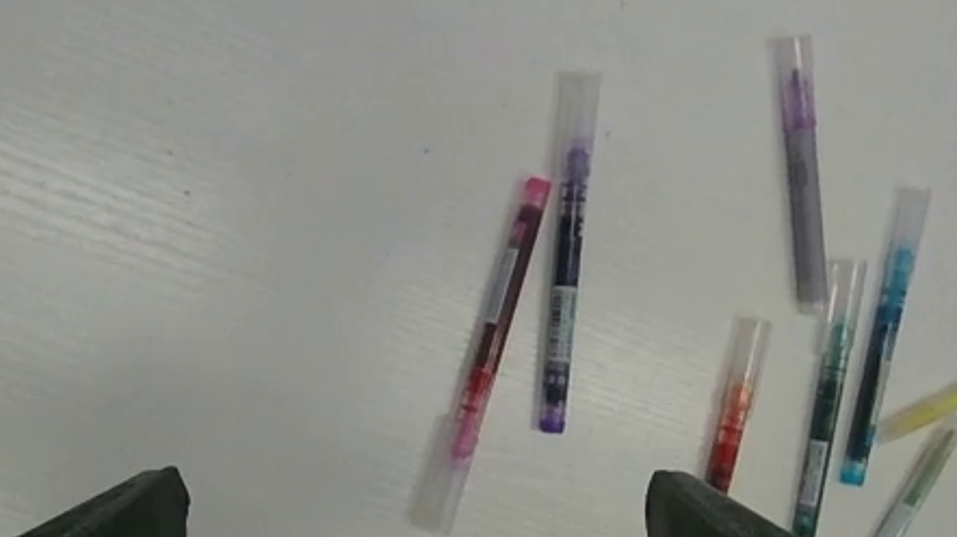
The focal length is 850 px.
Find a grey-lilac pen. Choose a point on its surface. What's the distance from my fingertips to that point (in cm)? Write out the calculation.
Where the fingertips would meet: pixel (414, 485), depth ≈ 14.9 cm
Grey-lilac pen: pixel (791, 50), depth ≈ 36.2 cm
Ahead = object depth - fingertip depth = 36.2 - 14.9 = 21.3 cm
Right of the fingertips ≈ 15.4 cm
Down from the fingertips ≈ -16.4 cm
Straight-line distance = √(ahead² + right² + down²) = √(21.3² + 15.4² + (-16.4)²) = 31.0 cm
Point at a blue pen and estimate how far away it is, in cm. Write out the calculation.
Location: (910, 208)
Opposite edges: (849, 484), (915, 189)
Span in pixels = √((915 - 849)² + (484 - 189)²) = 302 px
Physical span ≈ 14.2 cm
Depth = focal length × physical span / span in pixels = 850 × 14.2 / 302 = 40.0 cm
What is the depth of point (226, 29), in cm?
28.6
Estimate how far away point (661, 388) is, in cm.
35.7
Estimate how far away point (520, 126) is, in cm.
32.5
